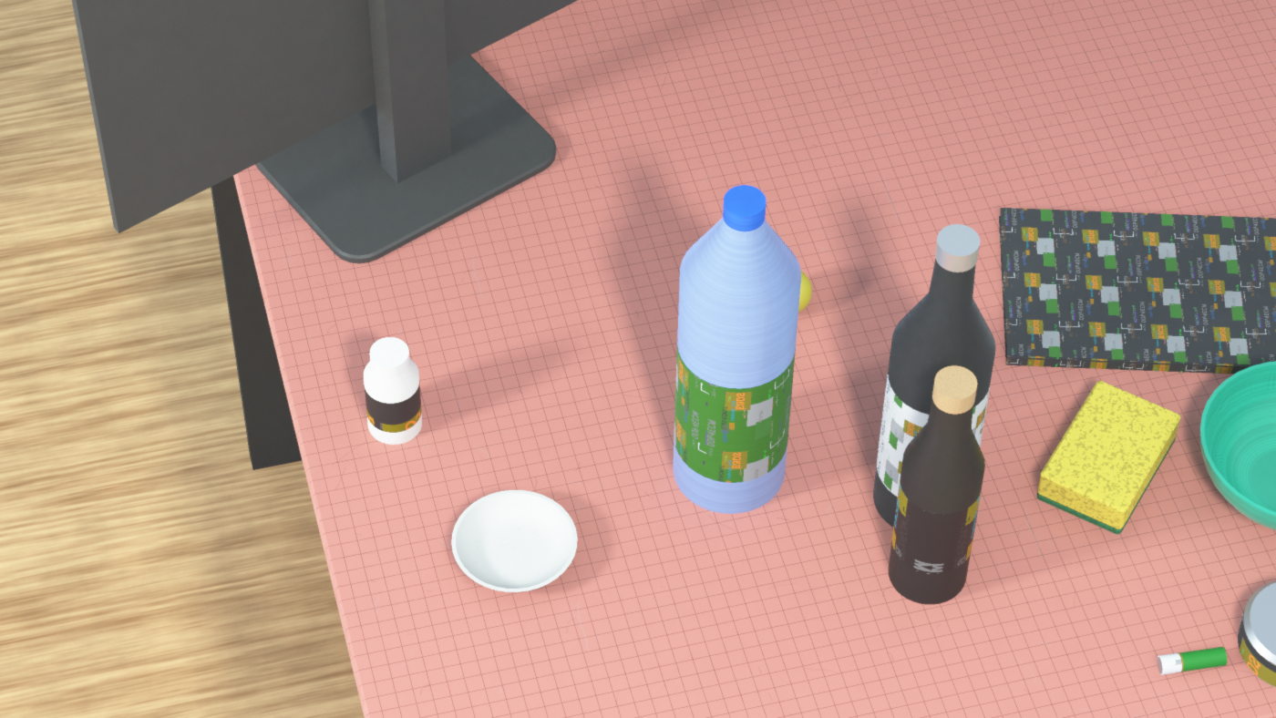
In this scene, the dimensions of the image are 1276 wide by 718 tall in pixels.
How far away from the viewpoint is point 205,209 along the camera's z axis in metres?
3.363

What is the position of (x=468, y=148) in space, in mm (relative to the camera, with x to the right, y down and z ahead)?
(-144, -179, 2540)

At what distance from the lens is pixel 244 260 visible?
2880 mm

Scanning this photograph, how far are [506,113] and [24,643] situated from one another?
2.697ft

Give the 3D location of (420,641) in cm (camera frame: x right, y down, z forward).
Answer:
(-16.2, 21.1, 223.4)

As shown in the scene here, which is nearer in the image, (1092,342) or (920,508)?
(920,508)

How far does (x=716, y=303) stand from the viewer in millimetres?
2131

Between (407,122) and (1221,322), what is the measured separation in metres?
0.686

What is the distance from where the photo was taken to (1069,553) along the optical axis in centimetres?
229.2

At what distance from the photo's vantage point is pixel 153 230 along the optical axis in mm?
3341

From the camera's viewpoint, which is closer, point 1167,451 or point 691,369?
point 691,369

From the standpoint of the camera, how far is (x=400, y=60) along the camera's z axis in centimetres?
241.0

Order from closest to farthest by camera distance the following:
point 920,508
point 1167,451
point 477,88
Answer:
point 920,508
point 1167,451
point 477,88

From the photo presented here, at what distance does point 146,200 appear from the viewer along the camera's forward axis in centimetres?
236.9

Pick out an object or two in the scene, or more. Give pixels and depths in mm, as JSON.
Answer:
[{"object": "monitor", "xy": [311, 108], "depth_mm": 2422}]

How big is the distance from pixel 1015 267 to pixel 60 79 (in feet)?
4.744

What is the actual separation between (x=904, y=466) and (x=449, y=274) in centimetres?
48.0

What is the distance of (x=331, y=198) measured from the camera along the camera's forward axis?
8.208 ft
